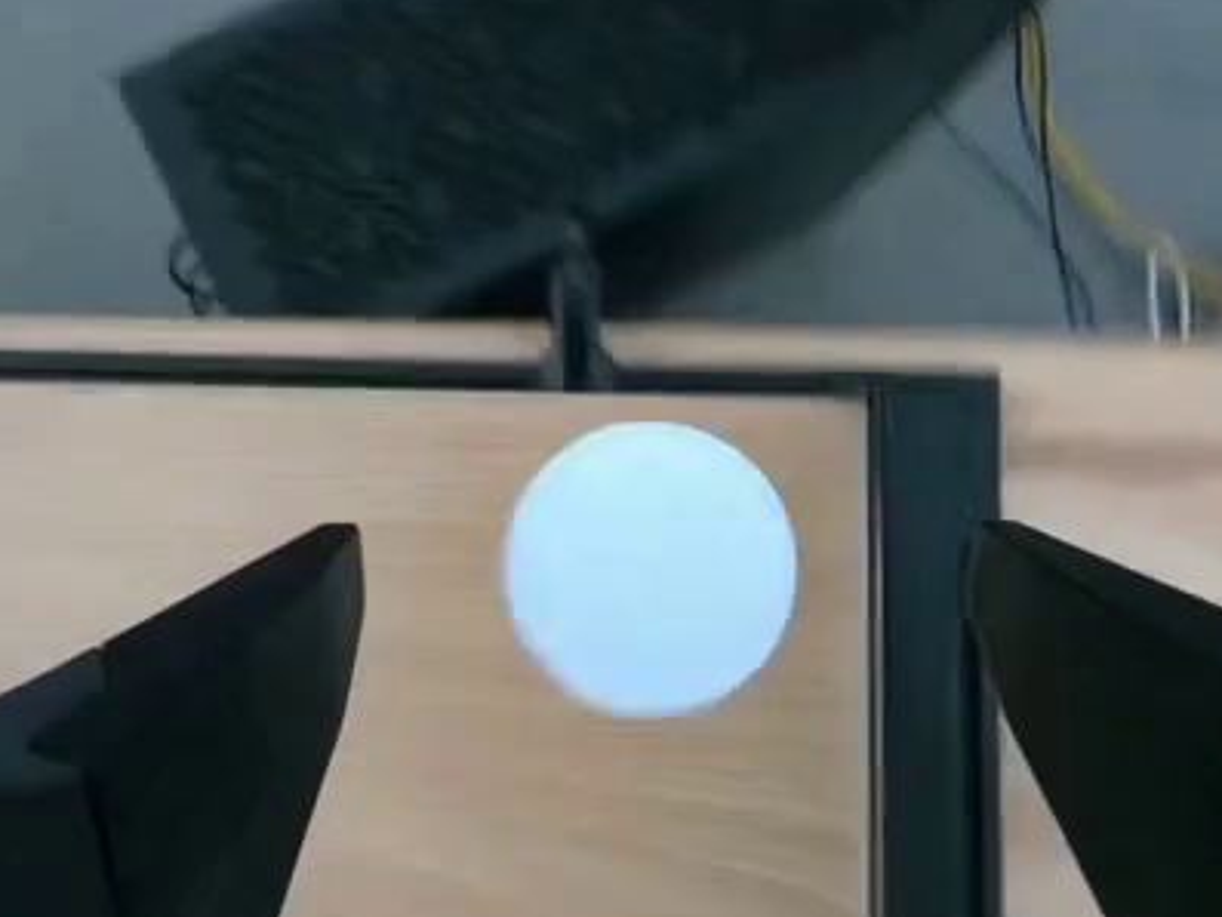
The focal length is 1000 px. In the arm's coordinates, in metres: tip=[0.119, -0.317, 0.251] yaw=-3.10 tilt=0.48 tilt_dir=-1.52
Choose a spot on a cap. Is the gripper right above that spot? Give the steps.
Cap: pixel (651, 570)
Spot straight below the gripper: (640, 545)
Offset right in the picture ≈ 0.001 m
Offset up in the picture ≈ -0.004 m
Picture right, in the arm's axes = (cos(yaw), sin(yaw)) = (cos(-3.10), sin(-3.10)) = (-0.999, -0.042)
Picture up, in the arm's axes = (-sin(yaw), cos(yaw)) = (0.042, -0.999)
Move = offset right · picture right + offset up · picture up = 0.001 · (-0.999, -0.042) + (-0.004) · (0.042, -0.999) = (-0.001, 0.004) m
New position = tip + move = (0.119, -0.317) + (-0.001, 0.004) = (0.118, -0.313) m
Length of the move = √((-0.001)² + 0.004²) = 0.004 m
Lined up (within 0.02 m)? 0.004 < 0.02, so yes
